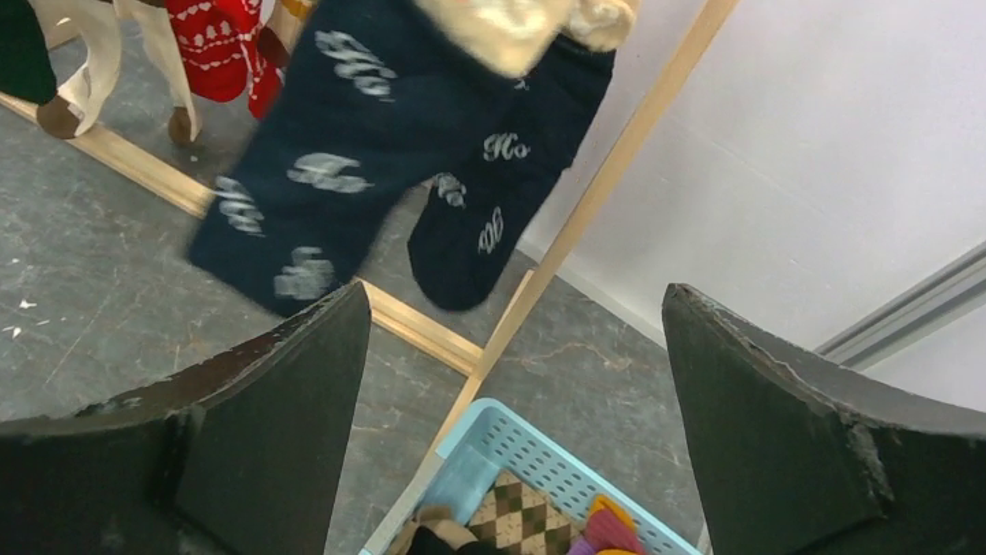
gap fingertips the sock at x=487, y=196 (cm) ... 20
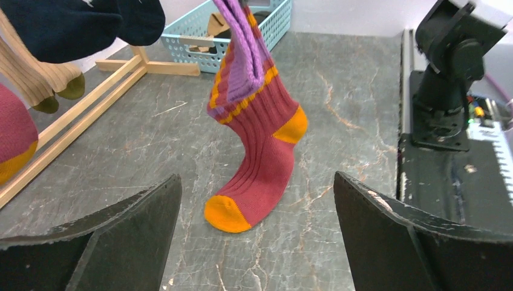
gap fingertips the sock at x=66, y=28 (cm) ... 20
